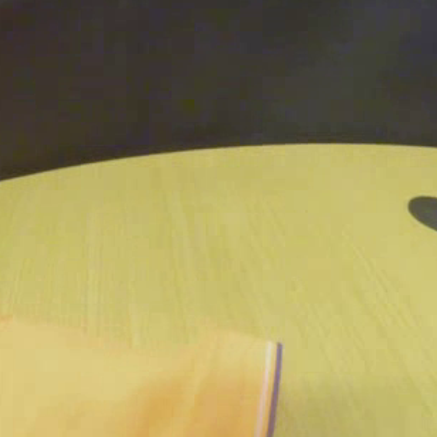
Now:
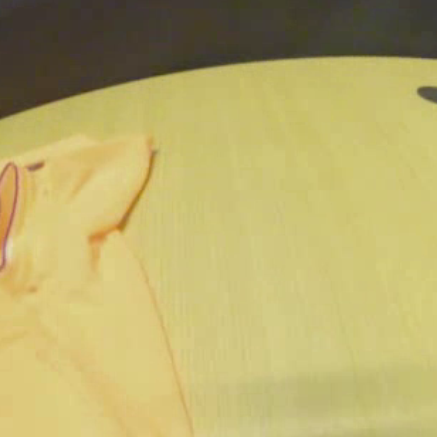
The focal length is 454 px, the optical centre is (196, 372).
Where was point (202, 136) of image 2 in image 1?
[48, 309]
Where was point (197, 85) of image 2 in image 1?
[74, 192]
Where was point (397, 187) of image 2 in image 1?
out of view
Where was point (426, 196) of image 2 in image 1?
out of view
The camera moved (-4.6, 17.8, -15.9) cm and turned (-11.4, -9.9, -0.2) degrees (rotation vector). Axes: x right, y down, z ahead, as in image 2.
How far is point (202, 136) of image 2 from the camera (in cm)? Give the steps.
Same point in image 1: (48, 309)
Lens distortion: too large to triangulate
Estimated depth ≈ 39.9 cm
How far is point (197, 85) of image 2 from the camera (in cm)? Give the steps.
Same point in image 1: (74, 192)
Lens distortion: too large to triangulate
Estimated depth ≈ 47.5 cm
